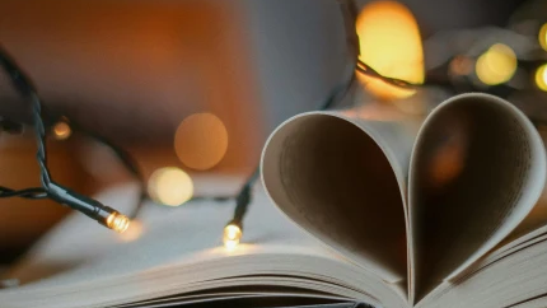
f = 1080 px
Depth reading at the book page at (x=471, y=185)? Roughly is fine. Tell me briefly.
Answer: Looking through the camera, the book page at (x=471, y=185) is about 400 millimeters away.
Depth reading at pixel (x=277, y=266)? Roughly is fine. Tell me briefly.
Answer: Looking through the camera, pixel (x=277, y=266) is about 350 millimeters away.
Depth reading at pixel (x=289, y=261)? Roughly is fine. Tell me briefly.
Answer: Looking through the camera, pixel (x=289, y=261) is about 349 millimeters away.
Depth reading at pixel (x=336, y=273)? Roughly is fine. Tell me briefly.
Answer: Looking through the camera, pixel (x=336, y=273) is about 346 millimeters away.
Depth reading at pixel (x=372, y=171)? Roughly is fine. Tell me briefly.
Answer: Looking through the camera, pixel (x=372, y=171) is about 423 millimeters away.
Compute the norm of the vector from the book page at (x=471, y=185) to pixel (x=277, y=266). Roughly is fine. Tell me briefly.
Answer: From the book page at (x=471, y=185) to pixel (x=277, y=266) it is 89 millimeters.
